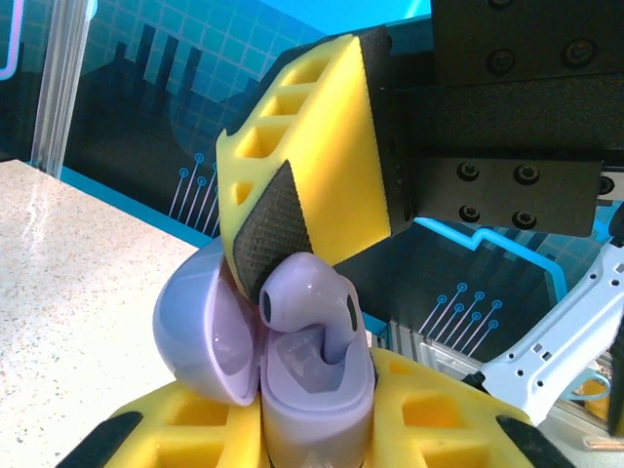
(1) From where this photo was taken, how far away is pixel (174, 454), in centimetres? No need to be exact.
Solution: about 6 centimetres
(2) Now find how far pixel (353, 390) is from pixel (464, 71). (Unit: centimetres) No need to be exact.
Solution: about 9 centimetres
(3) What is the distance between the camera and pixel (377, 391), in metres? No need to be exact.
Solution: about 0.07 metres
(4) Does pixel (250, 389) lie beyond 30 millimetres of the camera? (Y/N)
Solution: Y
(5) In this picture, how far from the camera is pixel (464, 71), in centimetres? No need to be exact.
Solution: about 10 centimetres
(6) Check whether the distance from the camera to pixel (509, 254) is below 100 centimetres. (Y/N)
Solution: Y
